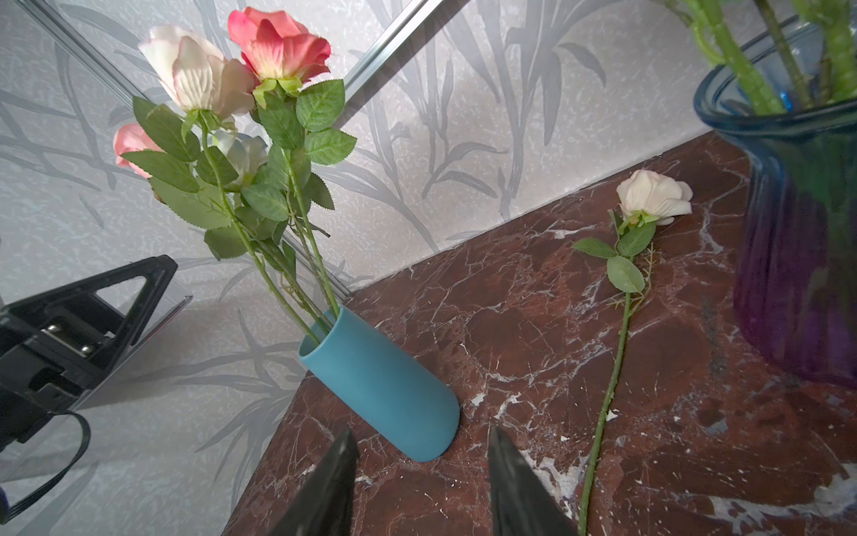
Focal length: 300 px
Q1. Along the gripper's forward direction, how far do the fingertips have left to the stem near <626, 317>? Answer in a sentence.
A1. The forward distance from the fingertips along the approach axis to the stem near <626, 317> is 222 mm.

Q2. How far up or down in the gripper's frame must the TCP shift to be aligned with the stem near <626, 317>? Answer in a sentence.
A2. The TCP, moving up or down in the end effector's frame to center on the stem near <626, 317>, needs to go 114 mm down.

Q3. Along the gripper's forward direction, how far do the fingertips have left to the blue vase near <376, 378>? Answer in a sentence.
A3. The forward distance from the fingertips along the approach axis to the blue vase near <376, 378> is 185 mm.

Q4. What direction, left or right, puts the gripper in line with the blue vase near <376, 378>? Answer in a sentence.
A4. The lateral correction needed for the blue vase near <376, 378> is to the left.

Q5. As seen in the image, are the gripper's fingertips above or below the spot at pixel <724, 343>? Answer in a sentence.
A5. In the image, the gripper's fingertips are below the spot at pixel <724, 343>.

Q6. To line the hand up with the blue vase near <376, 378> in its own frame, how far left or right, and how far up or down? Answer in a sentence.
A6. The sideways and vertical offset from the gripper's axis to the blue vase near <376, 378> is 42 mm to the left and 162 mm down.

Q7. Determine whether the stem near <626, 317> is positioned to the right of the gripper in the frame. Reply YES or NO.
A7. YES

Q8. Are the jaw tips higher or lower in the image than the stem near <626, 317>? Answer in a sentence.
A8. In the image, the jaw tips appear lower than the stem near <626, 317>.

